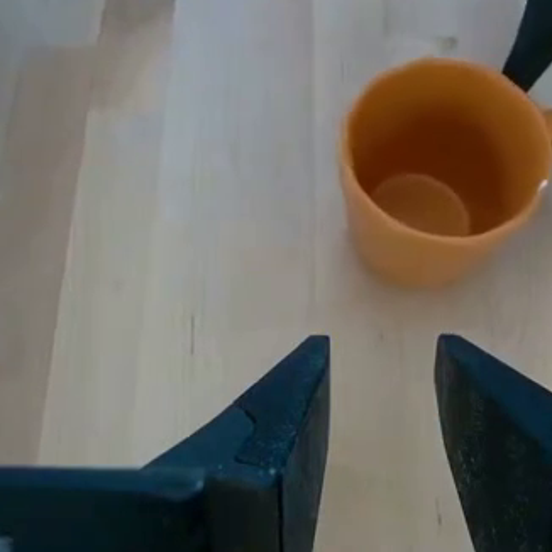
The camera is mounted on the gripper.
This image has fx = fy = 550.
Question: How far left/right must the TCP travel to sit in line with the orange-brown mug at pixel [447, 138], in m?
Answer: right 0.050 meters

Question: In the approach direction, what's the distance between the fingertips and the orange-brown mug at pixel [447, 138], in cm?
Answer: 19.3 centimeters

